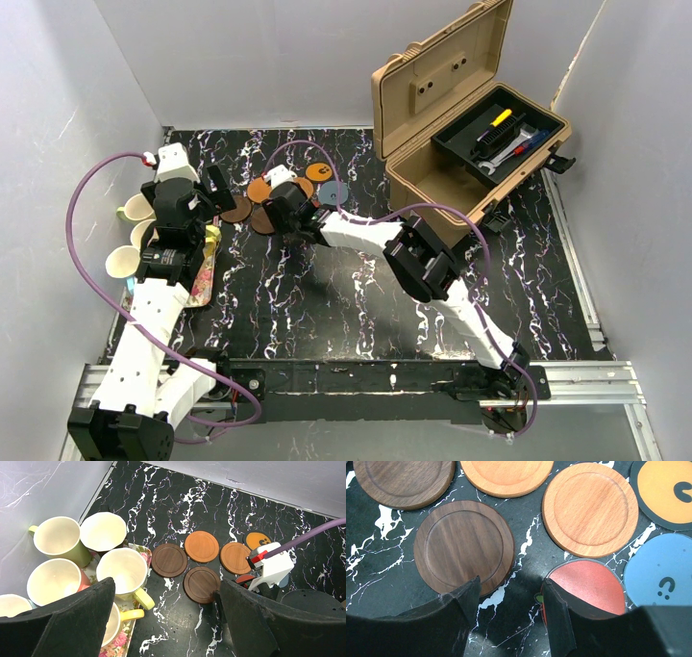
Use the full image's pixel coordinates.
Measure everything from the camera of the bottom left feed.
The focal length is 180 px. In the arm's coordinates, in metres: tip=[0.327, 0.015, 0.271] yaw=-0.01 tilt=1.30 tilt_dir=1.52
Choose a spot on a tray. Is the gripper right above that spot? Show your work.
Tray: at (122, 642)
Spot straight below the gripper: (154, 616)
Offset right in the image: about -0.063 m
Offset up in the image: about -0.051 m
Image right, in the arm's axes = (cos(yaw), sin(yaw)) = (cos(-0.01), sin(-0.01)) = (1.000, -0.010)
Image up, in the arm's axes = (-sin(yaw), cos(yaw)) = (0.010, 1.000)
Move = offset right * image right + offset up * image up = -0.063 * (1.000, -0.010) + (-0.051) * (0.010, 1.000) = (-0.064, -0.050) m
Goal = tip + move = (0.327, 0.015) + (-0.064, -0.050) = (0.263, -0.035) m
Length of the move = sqrt((-0.064)^2 + (-0.050)^2) = 0.081 m
Lined up (within 0.02 m)? 0.081 >= 0.02, so no
